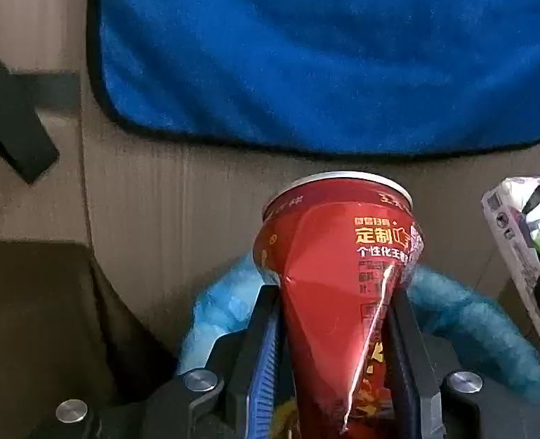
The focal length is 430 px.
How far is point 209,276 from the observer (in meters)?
0.326

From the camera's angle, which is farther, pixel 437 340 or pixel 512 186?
pixel 512 186

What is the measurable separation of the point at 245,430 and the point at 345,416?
32 millimetres

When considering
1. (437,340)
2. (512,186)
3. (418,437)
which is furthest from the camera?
(512,186)

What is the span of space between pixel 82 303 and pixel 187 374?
198 millimetres

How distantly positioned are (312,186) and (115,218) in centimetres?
19.3

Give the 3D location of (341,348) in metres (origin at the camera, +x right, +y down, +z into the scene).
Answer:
(0.016, 0.031, 0.098)

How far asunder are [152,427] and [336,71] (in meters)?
0.218

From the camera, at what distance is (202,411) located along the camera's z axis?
78 mm

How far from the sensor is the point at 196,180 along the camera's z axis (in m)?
0.278

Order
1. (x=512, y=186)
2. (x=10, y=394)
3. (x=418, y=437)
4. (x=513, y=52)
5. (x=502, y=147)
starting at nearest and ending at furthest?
(x=418, y=437) → (x=512, y=186) → (x=10, y=394) → (x=513, y=52) → (x=502, y=147)

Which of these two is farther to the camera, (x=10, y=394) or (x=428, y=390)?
(x=10, y=394)

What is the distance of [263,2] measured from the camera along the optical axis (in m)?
0.207

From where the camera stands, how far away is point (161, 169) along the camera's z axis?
10.56 inches

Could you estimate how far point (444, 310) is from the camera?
30.1 centimetres

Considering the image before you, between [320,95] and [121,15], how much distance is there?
0.122 m

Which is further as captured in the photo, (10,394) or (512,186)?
(10,394)

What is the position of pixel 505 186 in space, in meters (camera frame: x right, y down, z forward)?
(0.097, -0.013, 0.160)

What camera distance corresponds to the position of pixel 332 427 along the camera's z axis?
95mm

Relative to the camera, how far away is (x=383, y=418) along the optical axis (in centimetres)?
9.5

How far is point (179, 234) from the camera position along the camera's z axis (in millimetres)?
300

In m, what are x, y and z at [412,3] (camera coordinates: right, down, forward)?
(0.081, -0.126, 0.219)

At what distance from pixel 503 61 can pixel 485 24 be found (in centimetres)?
3.4
